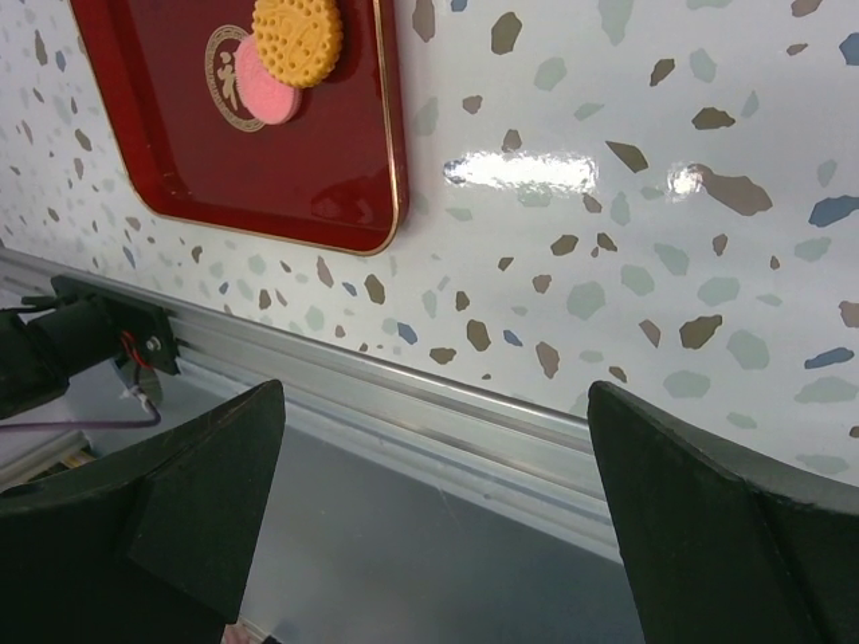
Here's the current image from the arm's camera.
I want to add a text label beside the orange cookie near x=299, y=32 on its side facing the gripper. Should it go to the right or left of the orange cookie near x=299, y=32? Right.
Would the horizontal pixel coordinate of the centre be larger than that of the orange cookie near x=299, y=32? Yes.
